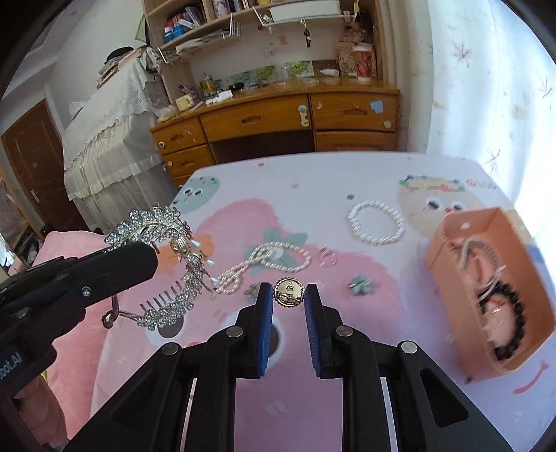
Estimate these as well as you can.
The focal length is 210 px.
How far is the surface at 269,250 from where the picture was taken (centimetres)? Number only.

25.1

Estimate the camera's range to the pink cartoon-printed table cover at pixel 365,173. In centimetres, please. Number only.

32.6

Which one is more distant from the lens: the orange open box at pixel 462,222 or the wooden desk at pixel 278,115?

wooden desk

Can you tell how far the round gold brooch at pixel 289,292 is from the camera (centimetres)? Number only.

12.0

Can you tell if the rhinestone tiara at pixel 191,280 is more than 6 centimeters away from the camera? (yes/no)

yes

Compute the depth of the surface at 373,265 in camera coordinates. In centimetres, please. Number only.

21.2

By how much does the camera's distance to the surface at 306,113 exceed its distance to the surface at 195,335 (centimetres)? Number only.

53.3

